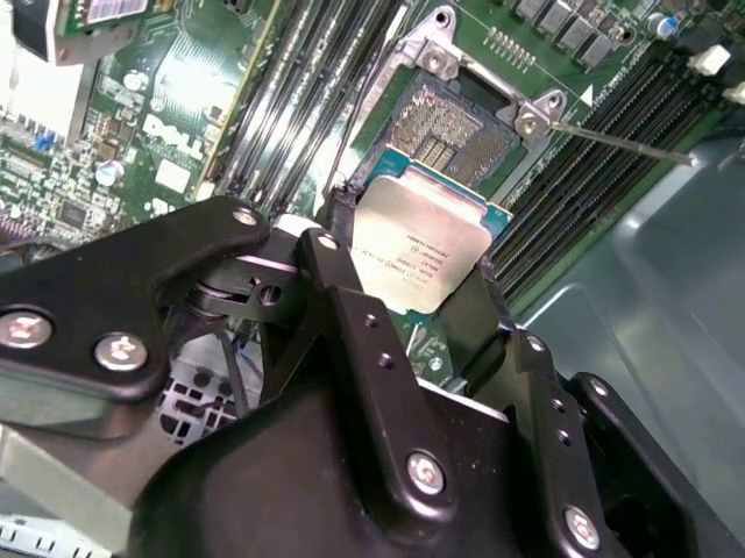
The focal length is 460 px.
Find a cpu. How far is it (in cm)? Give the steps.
Position in the image: (425, 249)
Opposite edges: (357, 207), (468, 271)
Apparent size = √((468 − 357)² + (271 − 207)²) = 128 px
Physical size ≈ 4.2 cm
Depth = focal length × physical size ÷ apparent size = 460 × 4.2 ÷ 128 = 15.1 cm
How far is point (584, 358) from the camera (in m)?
0.197
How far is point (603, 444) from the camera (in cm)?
10.3
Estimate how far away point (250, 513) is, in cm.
5.3
